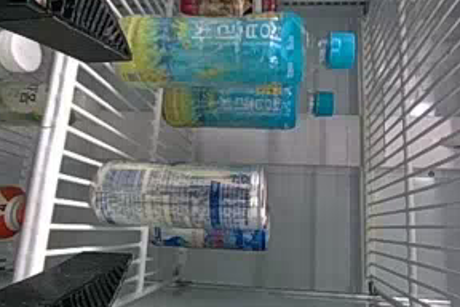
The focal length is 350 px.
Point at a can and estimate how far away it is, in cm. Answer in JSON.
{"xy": [154, 194], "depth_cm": 26.0}
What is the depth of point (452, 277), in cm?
51.4
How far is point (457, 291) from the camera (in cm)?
51.3
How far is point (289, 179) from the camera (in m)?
0.557
